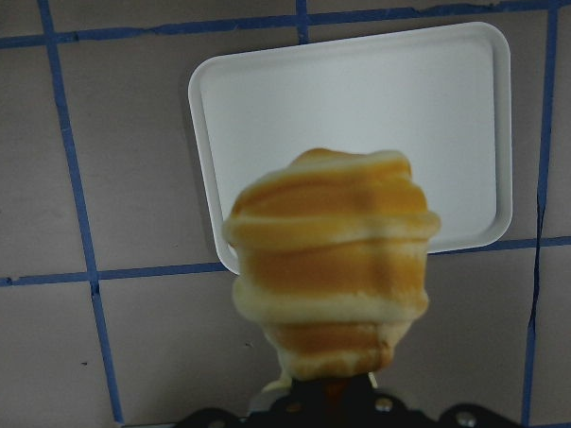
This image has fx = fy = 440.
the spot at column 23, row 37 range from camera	16 in
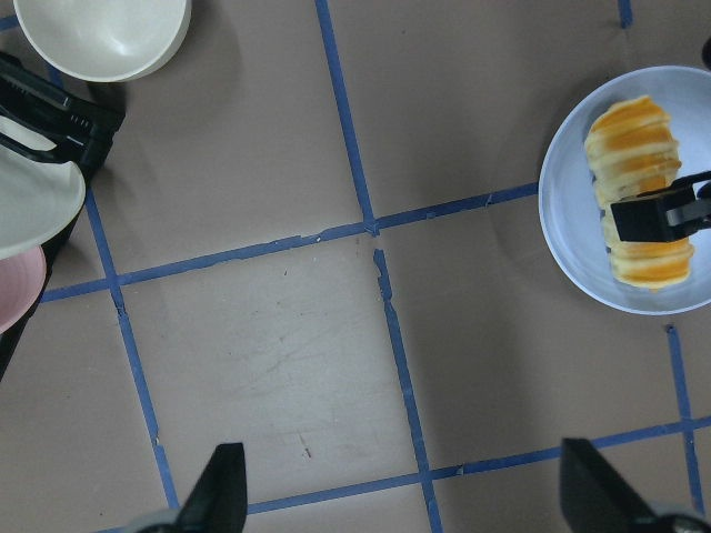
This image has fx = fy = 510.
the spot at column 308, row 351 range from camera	19 in
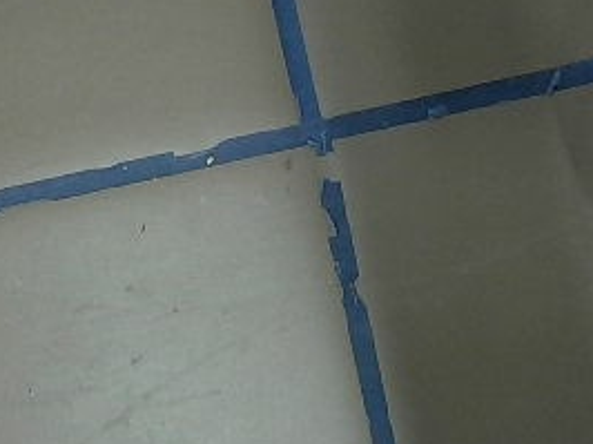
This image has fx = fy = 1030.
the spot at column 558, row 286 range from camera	18 in
